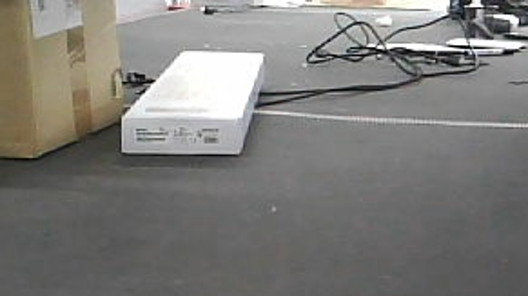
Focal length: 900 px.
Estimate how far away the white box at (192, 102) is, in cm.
109.8
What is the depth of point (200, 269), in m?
0.714
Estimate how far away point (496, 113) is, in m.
1.379
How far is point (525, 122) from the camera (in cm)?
130.9
